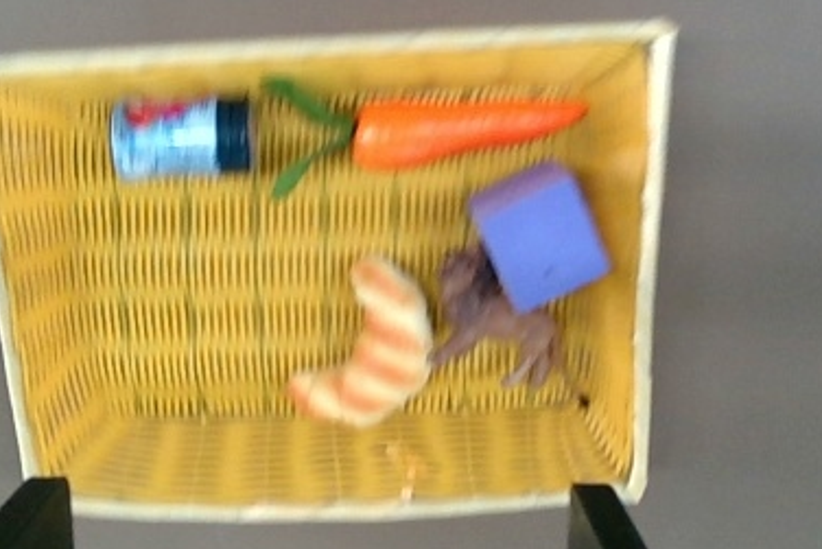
For a straight-on approach to the small labelled bottle near (165, 136), what lateral and vertical repositioning does the gripper need first (millimeters)? A rough figure will do. Return JSON. Positive means left and up.
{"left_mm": 112, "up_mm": 55}
How far into the scene is the small labelled bottle near (165, 136), counting from the camera (millimeters)? A rough figure will do. Return JSON.
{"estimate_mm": 483}
What forward distance along the gripper's pointing direction separates the fingertips from the yellow basket near (165, 305) (millimeters)? A rough figure will do. Return JSON.
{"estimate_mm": 391}
Along the gripper's pointing direction, how far is the fingertip plane from the purple cube near (538, 232) (millimeters)? A rough figure will do. Return JSON.
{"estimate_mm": 327}
Measure how far the striped croissant toy near (359, 392) is from the gripper's fingertips. Use millimeters. A rough figure will do. Return JSON.
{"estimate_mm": 380}
How far must I translate sideways so my jaws align with the purple cube near (538, 232) (millimeters)? A rough figure will do. Return JSON. Positive means left.
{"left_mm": -102}
